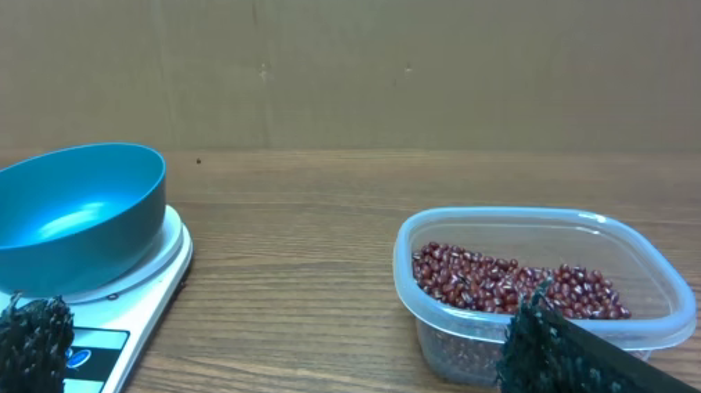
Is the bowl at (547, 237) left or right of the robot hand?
right

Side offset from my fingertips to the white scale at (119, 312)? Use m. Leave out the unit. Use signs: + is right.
-0.132

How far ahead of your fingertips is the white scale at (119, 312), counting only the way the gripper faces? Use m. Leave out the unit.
0.187

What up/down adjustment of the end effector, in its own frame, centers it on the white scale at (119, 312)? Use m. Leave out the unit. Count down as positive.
0.174

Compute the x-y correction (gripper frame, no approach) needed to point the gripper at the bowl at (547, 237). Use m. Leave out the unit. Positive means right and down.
[0.184, 0.115]

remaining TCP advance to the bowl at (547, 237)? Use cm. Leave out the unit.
20.2

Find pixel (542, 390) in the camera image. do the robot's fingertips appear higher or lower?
higher

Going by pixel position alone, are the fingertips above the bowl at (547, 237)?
no

